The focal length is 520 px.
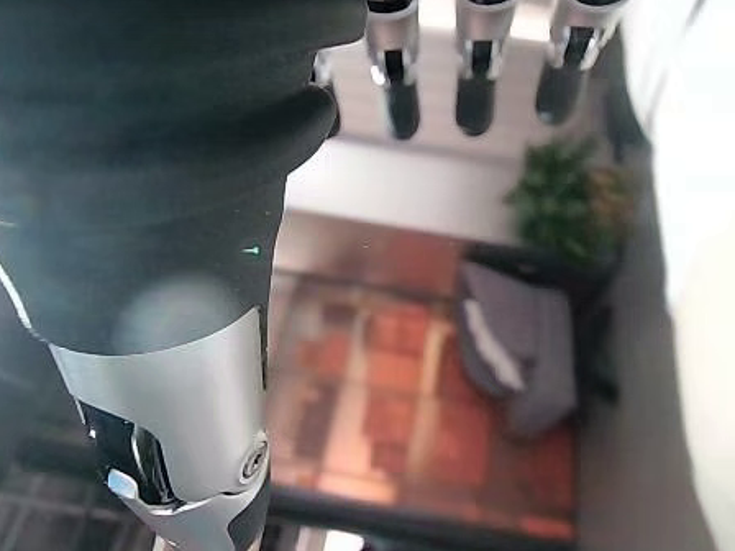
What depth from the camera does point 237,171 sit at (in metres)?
0.078

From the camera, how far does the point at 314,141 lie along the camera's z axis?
0.085 meters

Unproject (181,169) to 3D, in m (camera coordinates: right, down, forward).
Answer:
(-0.026, -0.015, 0.074)

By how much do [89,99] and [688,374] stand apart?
0.935 m

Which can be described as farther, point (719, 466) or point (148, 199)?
point (719, 466)

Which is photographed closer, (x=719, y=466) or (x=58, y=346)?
(x=58, y=346)

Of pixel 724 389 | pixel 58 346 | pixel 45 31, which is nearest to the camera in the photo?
pixel 45 31

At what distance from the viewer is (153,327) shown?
0.184 m

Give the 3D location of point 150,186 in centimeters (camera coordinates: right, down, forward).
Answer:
(-3.0, -1.2, 7.4)

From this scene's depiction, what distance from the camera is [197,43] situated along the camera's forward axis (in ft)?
0.209

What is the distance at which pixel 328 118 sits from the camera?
8.3 centimetres

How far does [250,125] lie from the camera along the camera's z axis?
7.5 centimetres

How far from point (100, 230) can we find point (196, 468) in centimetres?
18.8

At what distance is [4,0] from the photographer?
5.7 cm

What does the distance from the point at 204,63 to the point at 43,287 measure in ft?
0.378

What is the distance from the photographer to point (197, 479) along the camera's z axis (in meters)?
0.254

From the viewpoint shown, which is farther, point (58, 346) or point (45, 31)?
point (58, 346)

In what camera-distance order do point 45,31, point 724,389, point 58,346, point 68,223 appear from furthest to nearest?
point 724,389 > point 58,346 > point 68,223 > point 45,31

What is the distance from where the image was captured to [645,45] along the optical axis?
106.8 centimetres

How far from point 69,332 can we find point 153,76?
14.3 centimetres

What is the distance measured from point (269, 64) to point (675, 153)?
101.5 centimetres

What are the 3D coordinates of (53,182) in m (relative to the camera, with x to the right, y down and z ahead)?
(-0.042, -0.013, 0.073)

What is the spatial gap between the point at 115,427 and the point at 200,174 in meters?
0.181
